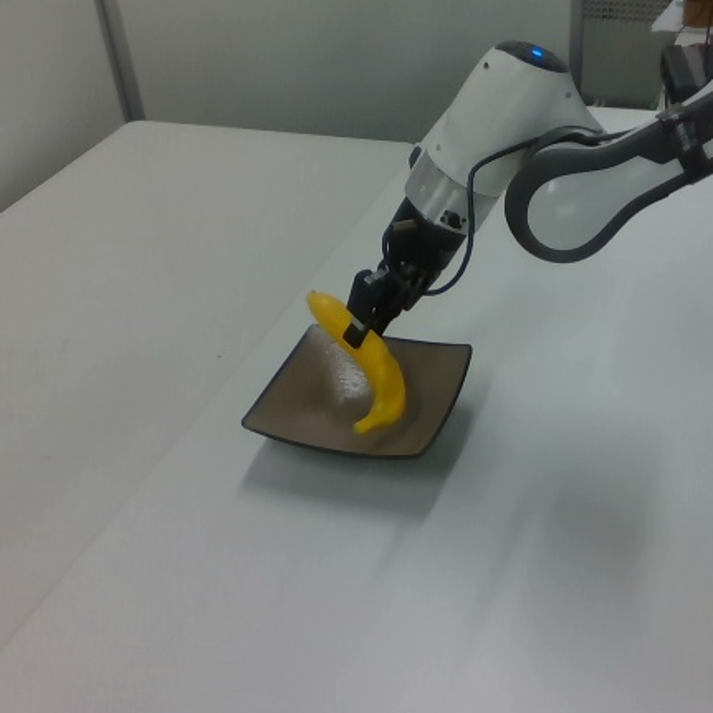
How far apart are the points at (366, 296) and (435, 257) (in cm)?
8.1
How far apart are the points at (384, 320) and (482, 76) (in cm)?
30.0
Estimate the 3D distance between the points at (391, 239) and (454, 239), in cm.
6.4
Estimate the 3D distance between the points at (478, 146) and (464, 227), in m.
0.086
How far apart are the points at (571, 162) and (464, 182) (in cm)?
13.1
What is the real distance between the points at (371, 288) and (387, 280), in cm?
2.5
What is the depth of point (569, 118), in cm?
93.9
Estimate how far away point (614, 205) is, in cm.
86.6
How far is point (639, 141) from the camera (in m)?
0.847
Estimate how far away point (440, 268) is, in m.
1.034
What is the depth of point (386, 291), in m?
1.050
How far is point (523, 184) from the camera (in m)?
0.878
